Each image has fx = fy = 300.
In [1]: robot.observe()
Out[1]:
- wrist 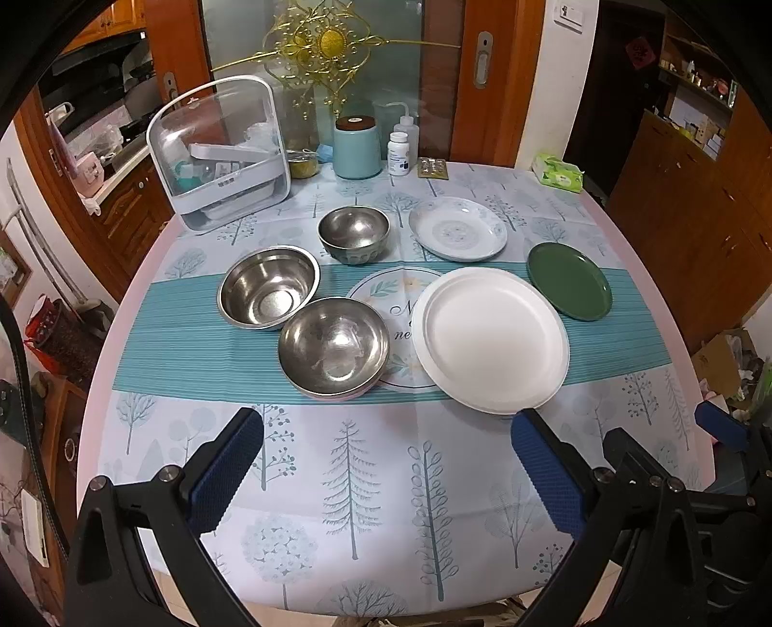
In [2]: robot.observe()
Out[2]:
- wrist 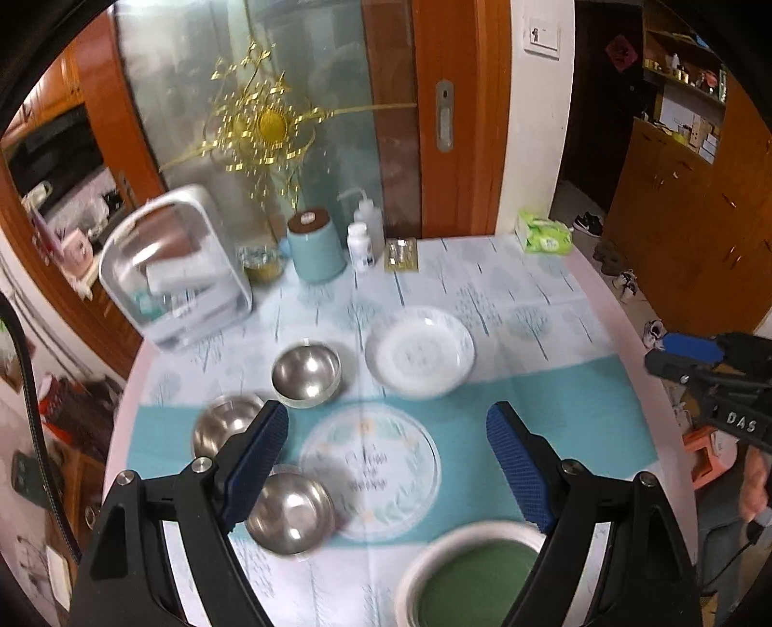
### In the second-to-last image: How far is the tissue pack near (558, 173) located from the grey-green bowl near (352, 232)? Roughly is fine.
~606 mm

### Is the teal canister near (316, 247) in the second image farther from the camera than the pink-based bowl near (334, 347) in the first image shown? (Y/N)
Y

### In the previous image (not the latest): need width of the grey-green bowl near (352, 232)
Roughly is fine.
~109 mm

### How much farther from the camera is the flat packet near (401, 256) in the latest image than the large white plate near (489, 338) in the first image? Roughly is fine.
266 mm

